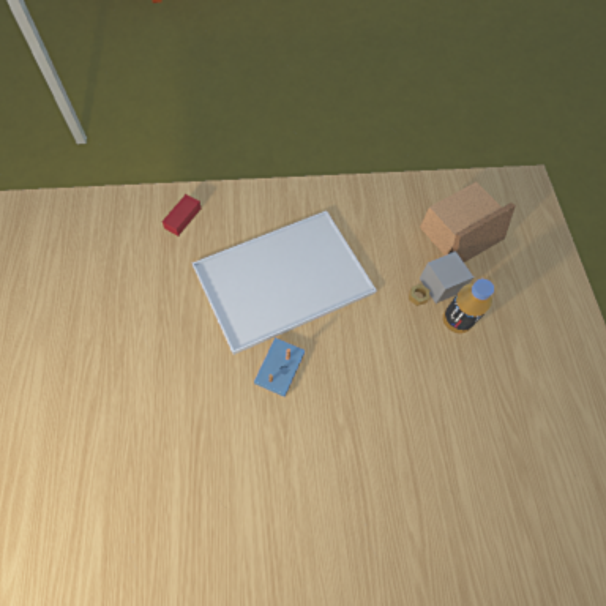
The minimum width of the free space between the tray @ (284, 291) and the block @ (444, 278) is 8.9 centimetres.
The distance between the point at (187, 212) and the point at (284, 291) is 24.4 centimetres.
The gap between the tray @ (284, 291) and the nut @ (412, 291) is 6.0 centimetres.
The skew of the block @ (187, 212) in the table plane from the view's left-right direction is 60°.
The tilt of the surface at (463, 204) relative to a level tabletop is 0°.
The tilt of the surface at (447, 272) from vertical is 89°.
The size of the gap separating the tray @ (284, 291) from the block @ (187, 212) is 7.3 centimetres.
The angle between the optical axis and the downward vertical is 26°.
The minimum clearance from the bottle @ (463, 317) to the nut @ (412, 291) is 3.4 centimetres.
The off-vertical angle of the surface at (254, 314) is 90°.
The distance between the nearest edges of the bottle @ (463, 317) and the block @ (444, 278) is 1.6 centimetres.
